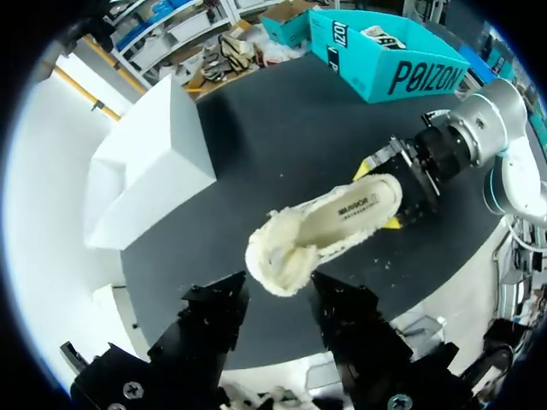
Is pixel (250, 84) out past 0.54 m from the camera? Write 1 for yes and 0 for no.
0
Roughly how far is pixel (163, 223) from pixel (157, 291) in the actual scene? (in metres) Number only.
0.167
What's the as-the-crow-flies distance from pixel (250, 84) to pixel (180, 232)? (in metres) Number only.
0.407
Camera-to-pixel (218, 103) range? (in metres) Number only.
0.401
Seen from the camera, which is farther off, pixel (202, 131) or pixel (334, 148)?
pixel (202, 131)
